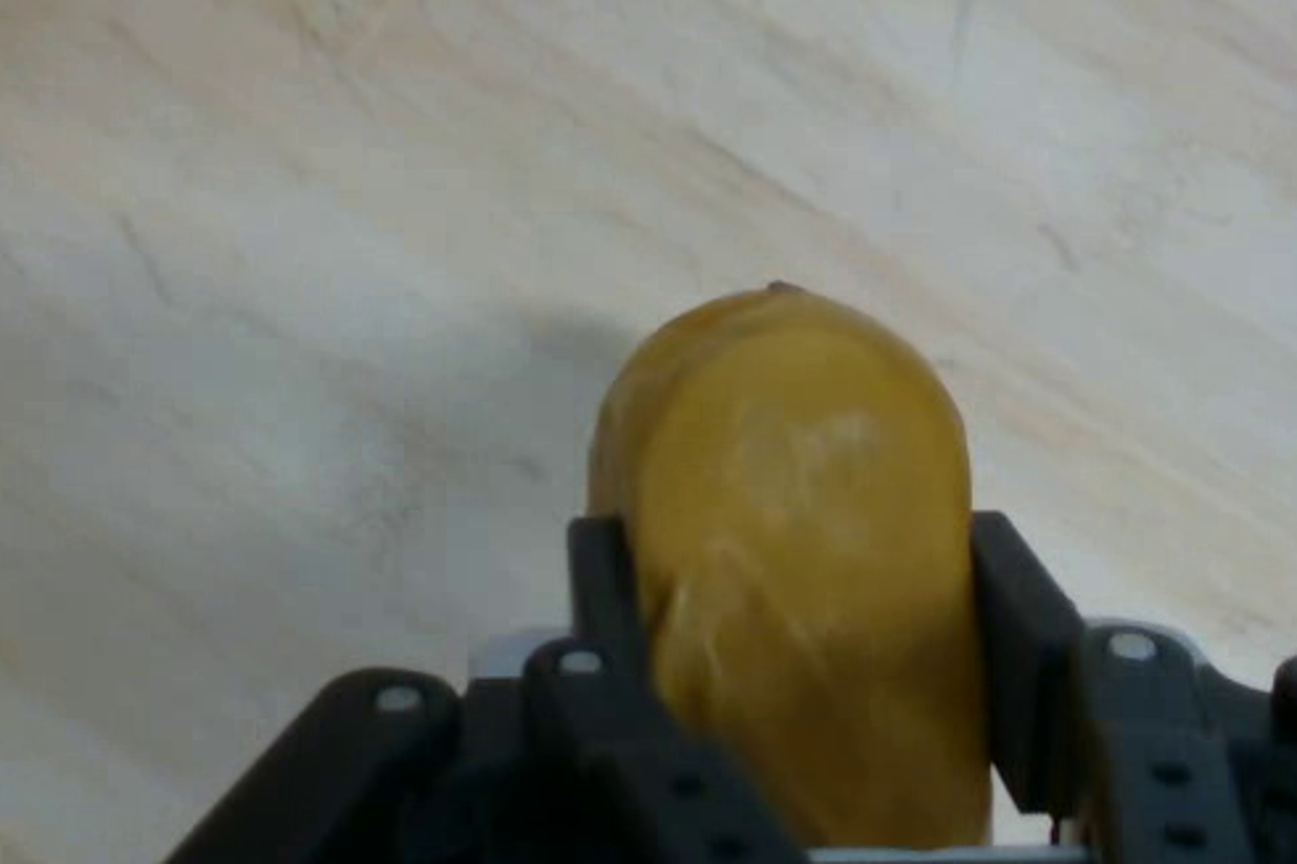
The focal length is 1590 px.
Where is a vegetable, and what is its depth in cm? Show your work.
Pixel: (796, 556)
Edges: (638, 581), (970, 557)
Span in pixels = sqrt((970 - 638)^2 + (581 - 557)^2) = 333 px
Physical span: about 3.7 cm
Depth = focal length * physical span / span in pixels = 1590 * 3.7 / 333 = 17.7 cm
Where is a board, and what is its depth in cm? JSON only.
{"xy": [215, 318], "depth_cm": 28.1}
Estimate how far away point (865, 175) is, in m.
0.288
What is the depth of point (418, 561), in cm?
27.5
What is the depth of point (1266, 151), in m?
0.290
